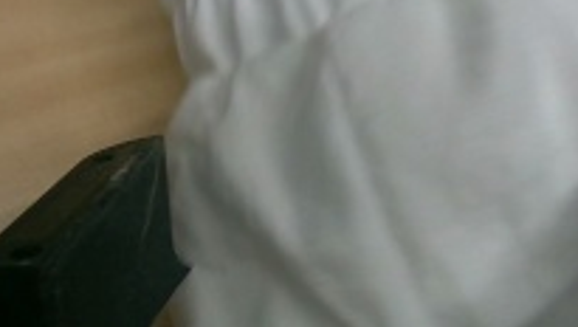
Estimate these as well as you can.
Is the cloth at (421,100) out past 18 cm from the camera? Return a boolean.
false
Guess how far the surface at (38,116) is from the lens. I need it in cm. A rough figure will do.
approx. 13 cm
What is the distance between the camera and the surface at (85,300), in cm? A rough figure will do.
approx. 7 cm
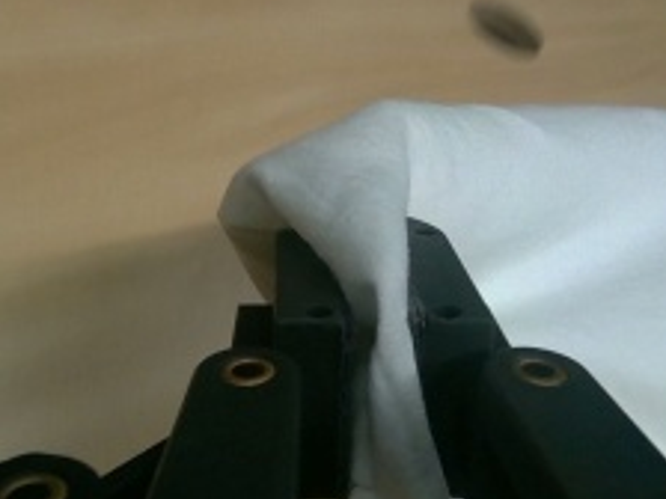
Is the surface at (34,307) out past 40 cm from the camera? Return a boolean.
false
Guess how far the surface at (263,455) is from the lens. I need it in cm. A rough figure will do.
approx. 6 cm
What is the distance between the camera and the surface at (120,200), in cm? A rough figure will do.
approx. 22 cm
